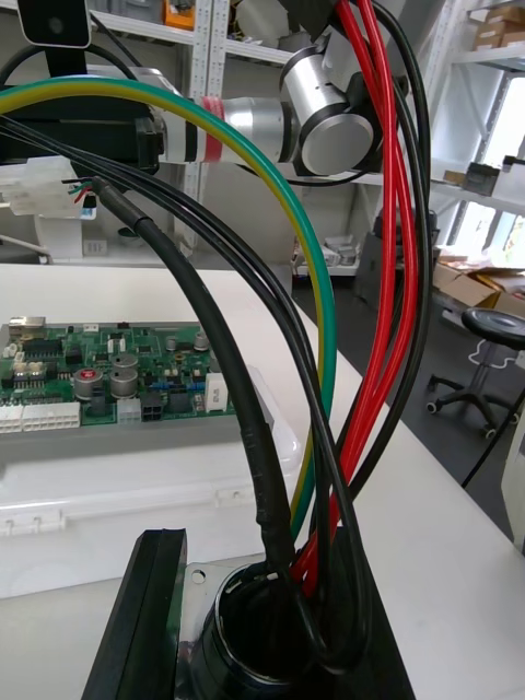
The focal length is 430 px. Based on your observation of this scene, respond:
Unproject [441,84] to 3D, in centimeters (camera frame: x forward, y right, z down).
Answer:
(304.0, 130.7, -189.2)

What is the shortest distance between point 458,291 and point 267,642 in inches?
125.33

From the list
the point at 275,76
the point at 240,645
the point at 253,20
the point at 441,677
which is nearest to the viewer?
the point at 240,645

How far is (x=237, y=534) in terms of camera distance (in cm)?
33.9

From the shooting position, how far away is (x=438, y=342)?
266.3cm

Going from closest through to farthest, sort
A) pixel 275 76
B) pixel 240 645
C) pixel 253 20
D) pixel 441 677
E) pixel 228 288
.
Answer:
pixel 240 645
pixel 441 677
pixel 228 288
pixel 253 20
pixel 275 76

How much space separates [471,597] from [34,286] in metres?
0.845

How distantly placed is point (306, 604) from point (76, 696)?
27.7cm

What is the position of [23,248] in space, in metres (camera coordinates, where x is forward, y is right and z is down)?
(1.652, -0.912, -0.387)

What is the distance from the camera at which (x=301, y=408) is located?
586mm

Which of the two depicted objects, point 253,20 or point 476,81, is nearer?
point 253,20

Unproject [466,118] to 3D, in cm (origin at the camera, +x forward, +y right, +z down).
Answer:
(323.1, 158.0, -175.2)

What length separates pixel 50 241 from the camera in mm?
2337

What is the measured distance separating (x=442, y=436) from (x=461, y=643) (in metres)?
1.573

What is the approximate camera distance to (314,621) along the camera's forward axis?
0.081 meters

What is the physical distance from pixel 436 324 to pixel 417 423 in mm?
1342

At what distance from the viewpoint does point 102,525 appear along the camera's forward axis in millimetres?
297

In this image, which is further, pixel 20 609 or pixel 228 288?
pixel 228 288

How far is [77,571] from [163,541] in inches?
10.85

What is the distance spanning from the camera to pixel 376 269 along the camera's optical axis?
303.3 centimetres

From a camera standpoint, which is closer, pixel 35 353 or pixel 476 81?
pixel 35 353

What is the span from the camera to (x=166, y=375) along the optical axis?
32.5 centimetres

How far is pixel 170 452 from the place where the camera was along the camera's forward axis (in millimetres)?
285
